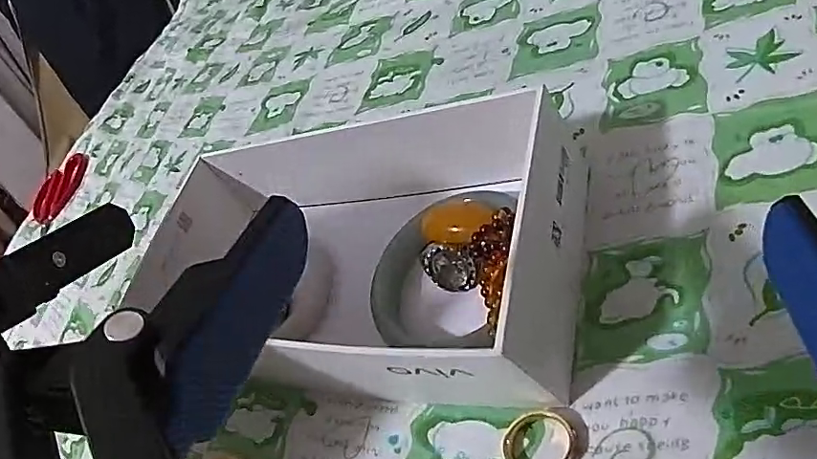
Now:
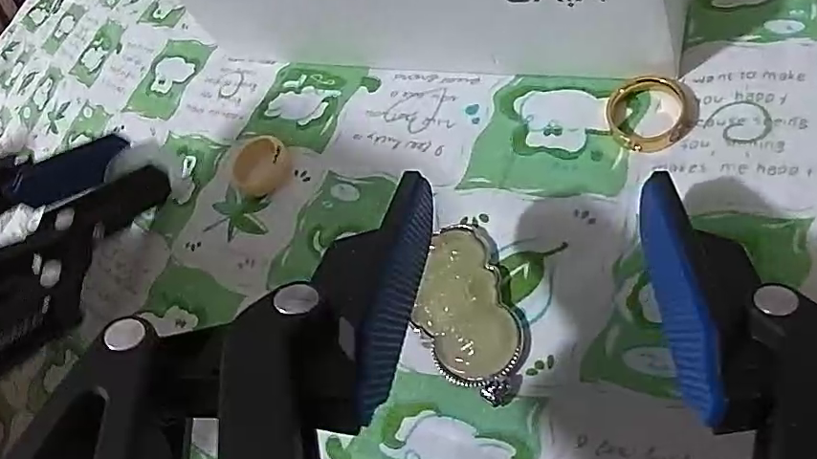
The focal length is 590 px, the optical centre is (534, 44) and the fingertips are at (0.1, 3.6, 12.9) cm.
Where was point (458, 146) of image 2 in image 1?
out of view
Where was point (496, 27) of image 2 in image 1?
[396, 382]
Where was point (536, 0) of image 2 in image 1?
[416, 374]
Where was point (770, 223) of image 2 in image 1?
out of view
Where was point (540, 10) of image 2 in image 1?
[423, 379]
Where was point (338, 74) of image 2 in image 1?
[280, 394]
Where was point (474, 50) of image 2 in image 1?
[387, 391]
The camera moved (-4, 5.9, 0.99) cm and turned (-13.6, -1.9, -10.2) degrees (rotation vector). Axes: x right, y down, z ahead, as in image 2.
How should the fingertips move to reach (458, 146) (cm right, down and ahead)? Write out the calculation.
In image 1: out of view, so can't triangulate
Depth: about 16.4 cm
Right of the camera = (x - centre x) * depth / focal length = (458 - 534) * 16.4 / 590 = -2.1 cm
Down from the camera = (y - centre y) * depth / focal length = (146 - 44) * 16.4 / 590 = 2.8 cm
From the fingertips = (right, down, depth) - fingertips = (-2.1, 2.8, 16.4) - (0.1, 3.6, 12.9) = (-2.2, -0.8, 3.5) cm
Between the fingers? no
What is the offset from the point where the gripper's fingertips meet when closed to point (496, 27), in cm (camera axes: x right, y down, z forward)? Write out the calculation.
In image 1: (396, 382)
Lens distortion: too large to triangulate
Depth: about 16.2 cm
Right of the camera = (x - centre x) * depth / focal length = (496 - 534) * 16.2 / 590 = -1.0 cm
Down from the camera = (y - centre y) * depth / focal length = (27 - 44) * 16.2 / 590 = -0.5 cm
From the fingertips = (right, down, depth) - fingertips = (-1.0, -0.5, 16.2) - (0.1, 3.6, 12.9) = (-1.1, -4.1, 3.3) cm
Between the fingers? no
